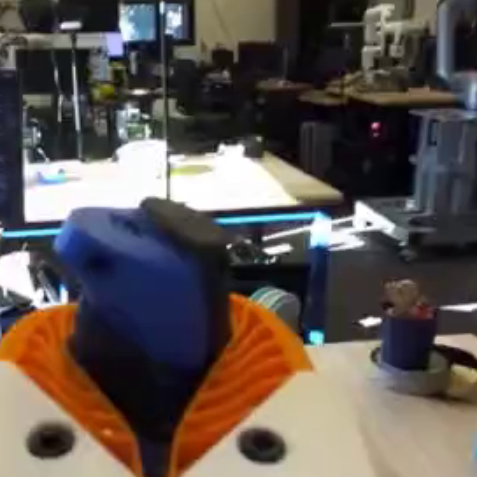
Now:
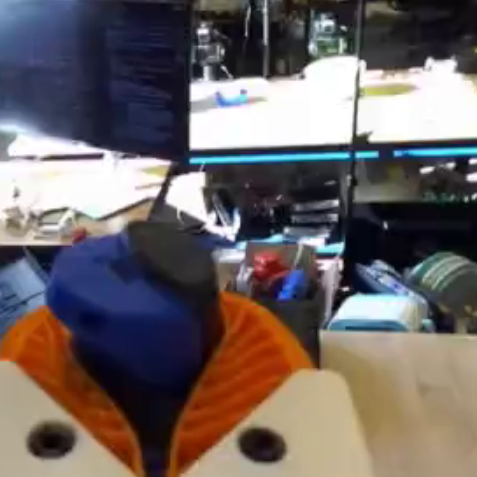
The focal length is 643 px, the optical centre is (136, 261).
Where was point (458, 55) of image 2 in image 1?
[245, 140]
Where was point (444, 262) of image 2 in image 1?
[269, 294]
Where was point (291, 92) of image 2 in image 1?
[107, 171]
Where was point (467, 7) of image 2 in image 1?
[240, 112]
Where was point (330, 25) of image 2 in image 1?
[135, 113]
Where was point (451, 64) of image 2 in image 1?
[240, 148]
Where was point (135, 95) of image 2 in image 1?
out of view
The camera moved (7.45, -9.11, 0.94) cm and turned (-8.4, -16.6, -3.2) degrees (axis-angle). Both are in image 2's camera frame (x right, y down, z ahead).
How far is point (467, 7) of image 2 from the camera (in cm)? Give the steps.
Same point in image 1: (240, 112)
Lens distortion: small
With the camera's turn undone = (240, 112) rotated by (8.4, 16.6, 3.2) degrees = (471, 0)
Disparity in y = 0 - 7 = -7 px, too small to triangulate
Depth ~ 601.9 cm
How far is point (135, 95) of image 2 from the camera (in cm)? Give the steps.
Same point in image 1: out of view, so can't triangulate
Depth ~ 158.9 cm
